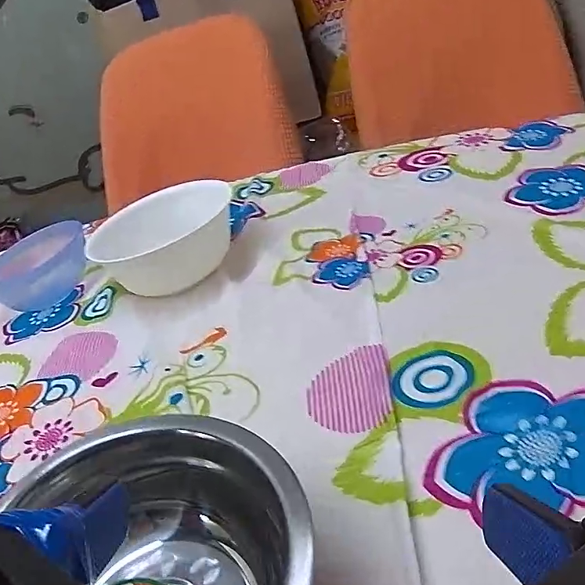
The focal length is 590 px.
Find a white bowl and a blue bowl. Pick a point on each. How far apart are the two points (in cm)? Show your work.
White bowl: at (157, 253), depth ≈ 36.2 cm
Blue bowl: at (39, 270), depth ≈ 41.3 cm
Offset across the image ≈ 11.0 cm
Depth offset = 41.3 - 36.2 = 5.1 cm
Distance = sqrt(offset across the image^2 + depth offset^2) = sqrt(11.0^2 + 5.1^2) = 12.1 cm
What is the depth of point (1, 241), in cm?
148.3
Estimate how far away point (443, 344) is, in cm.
28.8
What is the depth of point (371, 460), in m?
0.24
